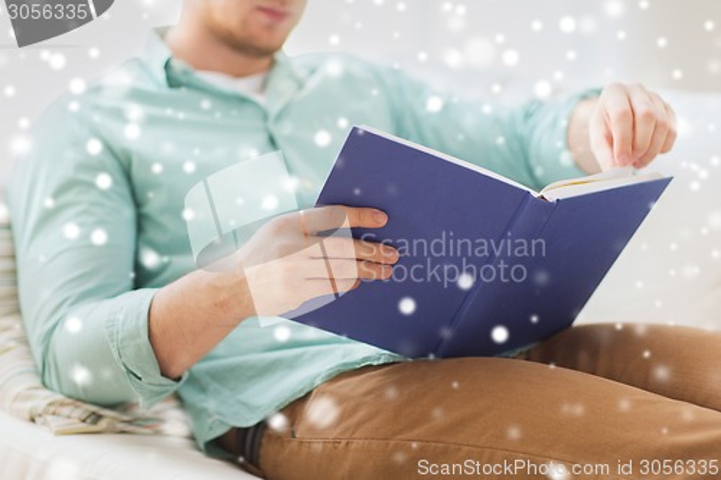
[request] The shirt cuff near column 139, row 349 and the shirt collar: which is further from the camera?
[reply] The shirt collar
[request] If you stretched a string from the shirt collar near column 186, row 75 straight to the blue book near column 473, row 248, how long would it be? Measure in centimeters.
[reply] About 45 cm
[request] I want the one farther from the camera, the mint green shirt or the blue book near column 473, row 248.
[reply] The mint green shirt
